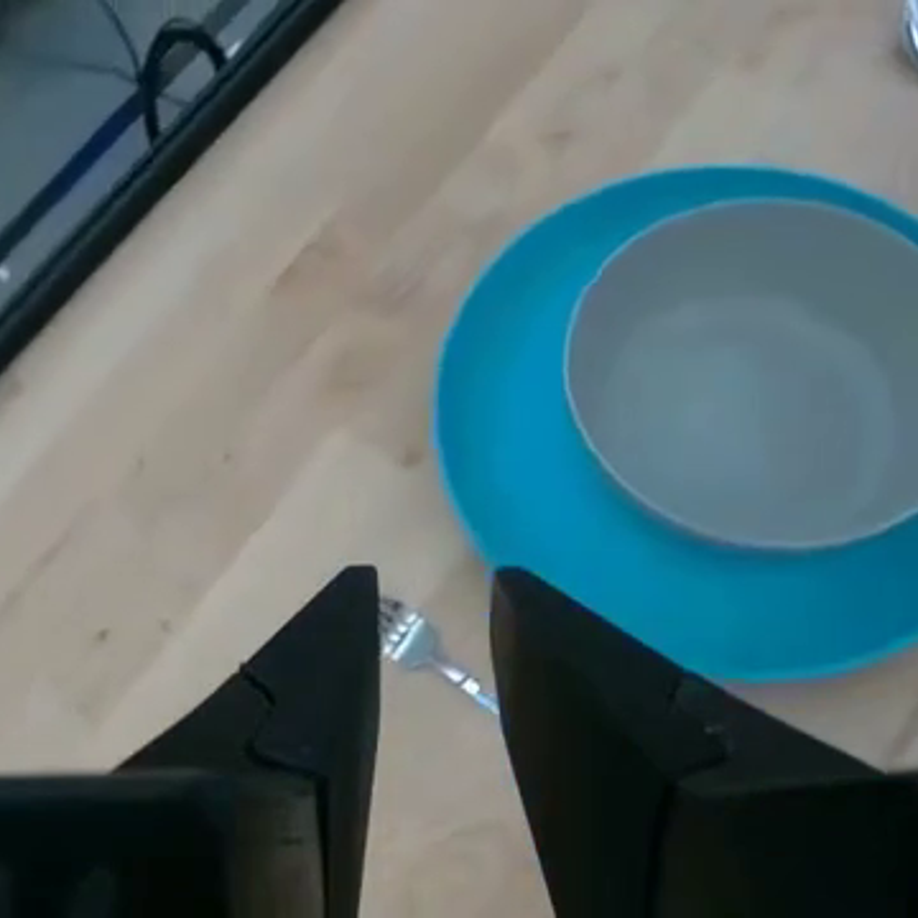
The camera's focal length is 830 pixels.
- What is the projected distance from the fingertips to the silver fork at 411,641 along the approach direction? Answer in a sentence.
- The along-axis distance from the fingertips to the silver fork at 411,641 works out to 233mm.
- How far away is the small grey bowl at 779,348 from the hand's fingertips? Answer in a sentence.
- The gap from the gripper tips to the small grey bowl at 779,348 is around 337mm.
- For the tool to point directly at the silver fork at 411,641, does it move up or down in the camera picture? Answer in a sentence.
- Aiming the end effector at the silver fork at 411,641 requires, in the camera image, a move down.
